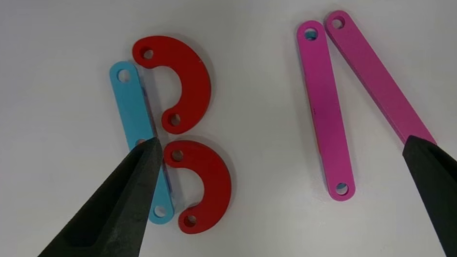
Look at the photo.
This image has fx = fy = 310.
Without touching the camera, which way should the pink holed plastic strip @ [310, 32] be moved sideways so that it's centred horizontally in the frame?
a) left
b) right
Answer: a
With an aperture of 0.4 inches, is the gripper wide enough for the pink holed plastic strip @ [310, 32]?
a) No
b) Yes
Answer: a
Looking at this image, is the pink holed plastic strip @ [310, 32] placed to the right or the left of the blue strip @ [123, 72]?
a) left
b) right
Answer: b
